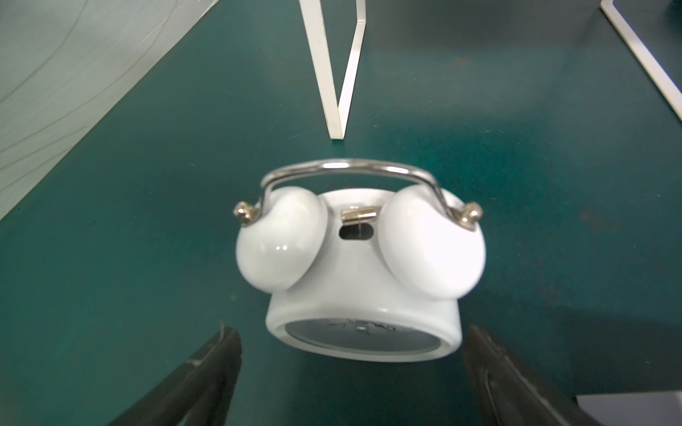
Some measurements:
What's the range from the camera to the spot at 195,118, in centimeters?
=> Roughly 28.0 centimeters from the viewpoint.
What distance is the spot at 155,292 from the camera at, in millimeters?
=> 180 millimeters, roughly.
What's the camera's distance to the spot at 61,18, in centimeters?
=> Roughly 27.4 centimeters.
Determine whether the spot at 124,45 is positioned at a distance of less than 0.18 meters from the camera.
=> no
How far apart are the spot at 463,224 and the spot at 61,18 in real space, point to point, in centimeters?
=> About 46.4 centimeters apart.
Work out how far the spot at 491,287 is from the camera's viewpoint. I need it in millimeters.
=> Somewhere near 156 millimeters.
